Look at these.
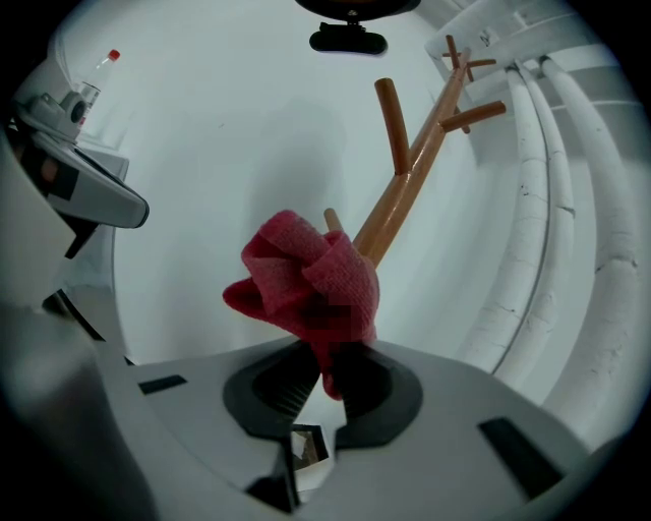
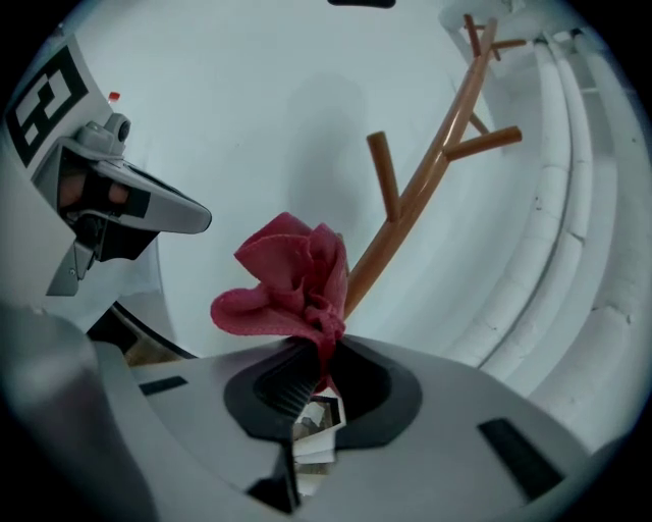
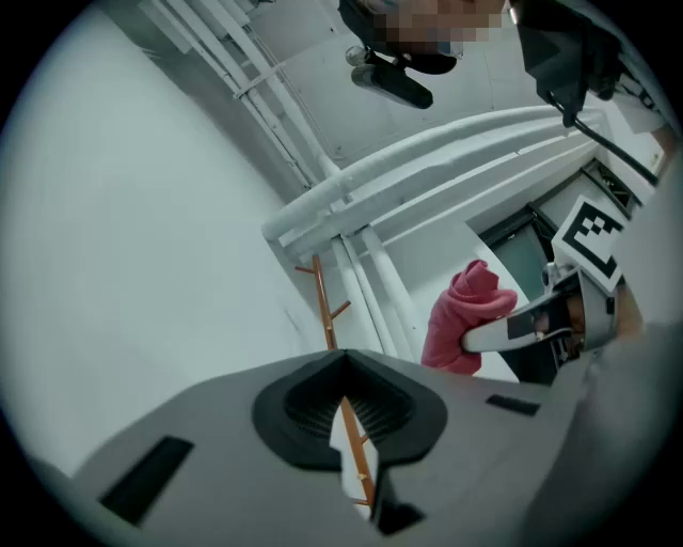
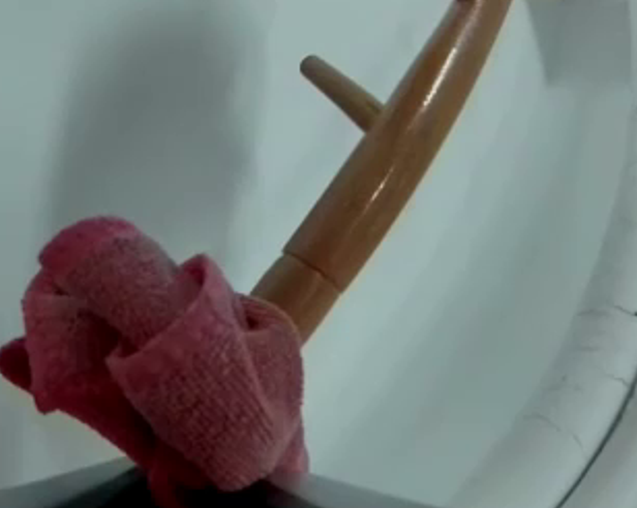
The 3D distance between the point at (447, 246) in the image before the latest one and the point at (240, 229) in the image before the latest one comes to 38.8 in.
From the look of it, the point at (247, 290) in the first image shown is 3.4 in from the camera.
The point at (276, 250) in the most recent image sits 13.9 in from the camera.
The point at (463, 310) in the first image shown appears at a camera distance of 22.1 in.
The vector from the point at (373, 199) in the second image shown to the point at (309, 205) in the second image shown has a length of 6.4 in.
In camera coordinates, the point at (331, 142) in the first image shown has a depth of 11.8 in.
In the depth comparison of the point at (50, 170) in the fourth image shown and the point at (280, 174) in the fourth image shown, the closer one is the point at (50, 170) in the fourth image shown.
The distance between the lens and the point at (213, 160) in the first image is 9.4 in.
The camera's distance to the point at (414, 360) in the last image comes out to 20.1 in.
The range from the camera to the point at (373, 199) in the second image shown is 14.4 in.
